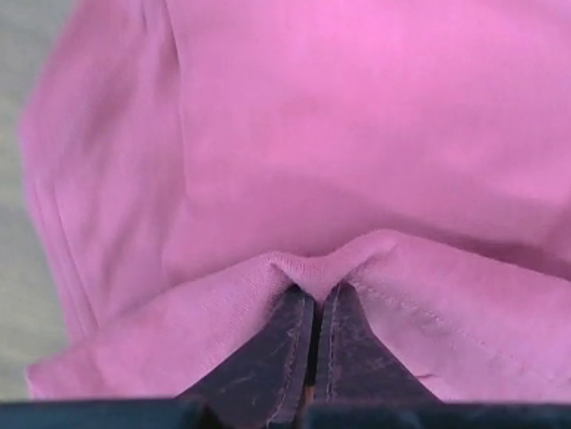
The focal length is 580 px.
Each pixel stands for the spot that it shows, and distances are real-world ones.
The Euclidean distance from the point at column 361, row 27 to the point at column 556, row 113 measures 79mm.
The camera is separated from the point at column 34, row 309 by 269mm.
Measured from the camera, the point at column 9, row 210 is 259mm away.
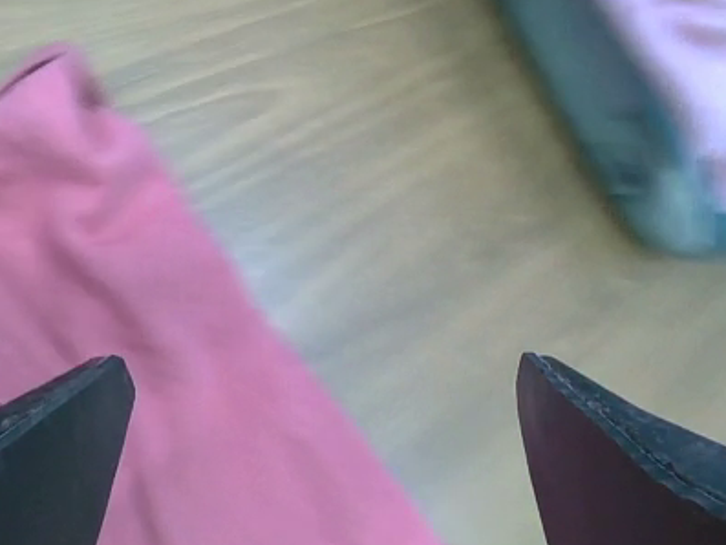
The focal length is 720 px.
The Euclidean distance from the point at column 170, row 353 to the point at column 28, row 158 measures 85mm.
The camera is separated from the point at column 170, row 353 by 259mm.
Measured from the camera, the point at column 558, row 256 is 362mm away.
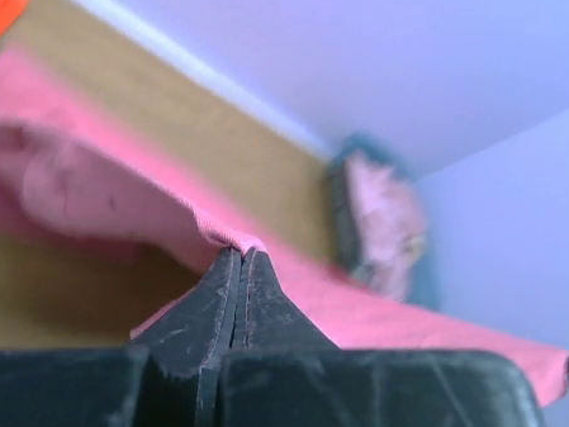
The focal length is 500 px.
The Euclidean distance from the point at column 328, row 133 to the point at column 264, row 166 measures 196mm.
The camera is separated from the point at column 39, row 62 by 569mm.
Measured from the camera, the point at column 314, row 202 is 915mm away.
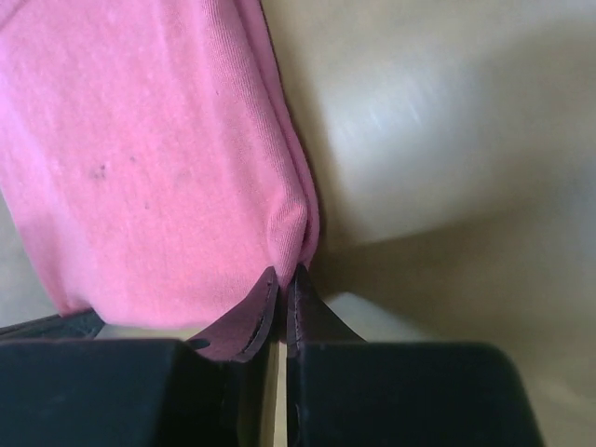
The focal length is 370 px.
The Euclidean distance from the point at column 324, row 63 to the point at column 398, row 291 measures 81mm.
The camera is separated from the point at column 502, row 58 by 91mm.
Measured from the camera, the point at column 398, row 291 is 130mm away.
